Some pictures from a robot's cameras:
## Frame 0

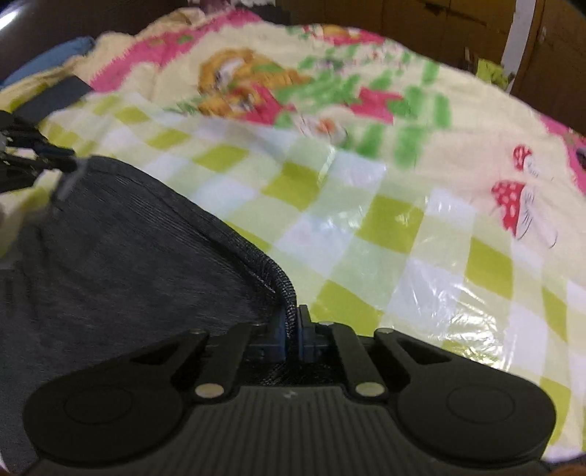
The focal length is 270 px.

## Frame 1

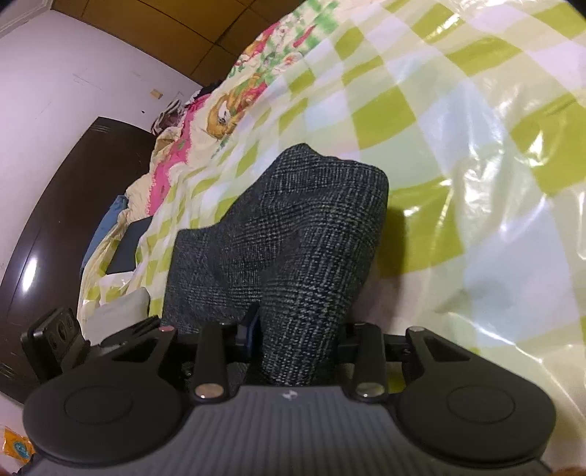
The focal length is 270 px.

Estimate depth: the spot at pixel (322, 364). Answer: ~9.7 cm
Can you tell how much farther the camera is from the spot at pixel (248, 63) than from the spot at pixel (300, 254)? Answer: ~68.5 cm
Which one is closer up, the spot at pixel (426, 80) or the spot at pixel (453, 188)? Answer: The spot at pixel (453, 188)
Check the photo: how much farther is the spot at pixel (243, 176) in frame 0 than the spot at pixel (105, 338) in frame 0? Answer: ~13.7 cm
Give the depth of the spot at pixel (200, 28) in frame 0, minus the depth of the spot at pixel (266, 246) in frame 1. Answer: 58.0 cm
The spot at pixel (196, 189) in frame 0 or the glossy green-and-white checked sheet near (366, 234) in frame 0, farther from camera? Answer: The spot at pixel (196, 189) in frame 0
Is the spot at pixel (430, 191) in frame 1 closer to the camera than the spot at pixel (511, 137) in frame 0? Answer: Yes
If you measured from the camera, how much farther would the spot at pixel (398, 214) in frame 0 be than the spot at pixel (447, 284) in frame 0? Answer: ~4.6 cm
